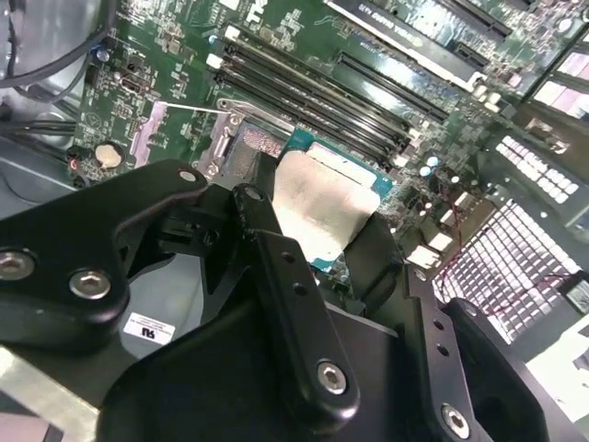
What's the depth of the spot at (218, 63) in this frame, in inches? Reply in plain English.

The camera is separated from the spot at (218, 63) by 9.3 in.

How far from the spot at (149, 63) is the spot at (27, 245), in inches? Reply in plain English.

The 3D distance between the spot at (27, 245) and the spot at (149, 63) comes to 9.1 in.

I want the one farther from the camera, the spot at (149, 63) or the spot at (27, 245). Reply in plain English.

From the camera's viewpoint, the farther of the spot at (149, 63) and the spot at (27, 245) is the spot at (149, 63).

